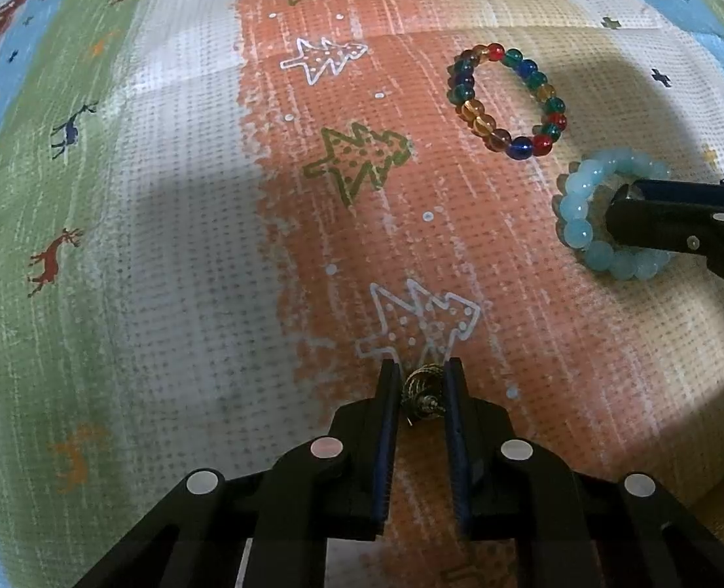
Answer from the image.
Operator: Give the depth of the small brass-coloured trinket at pixel <423, 393> relative to the camera.
Robot: 12.1 cm
Operator: Work out how far point <659, 157> is from the patterned cloth at pixel <150, 236>.
Robot: 23.3 cm
Operator: Now find how far point <461, 551> is from the small brass-coloured trinket at pixel <423, 393>.
Robot: 5.4 cm
Operator: Guess how far point <271, 155> is from the lens.
Robot: 15.2 cm
Operator: Which is farther out, the patterned cloth at pixel <150, 236> or point <206, 6>?
Robot: Point <206, 6>
